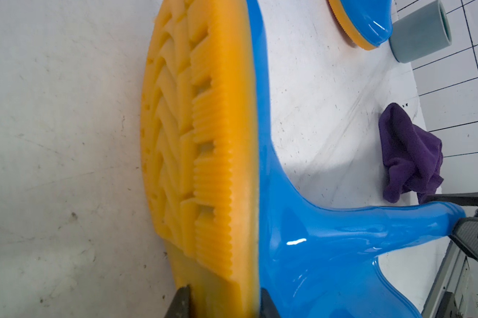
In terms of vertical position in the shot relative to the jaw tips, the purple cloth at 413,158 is further up.
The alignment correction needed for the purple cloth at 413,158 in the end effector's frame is 259 millimeters right and 52 millimeters down.
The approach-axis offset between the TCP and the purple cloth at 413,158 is 218 millimeters.
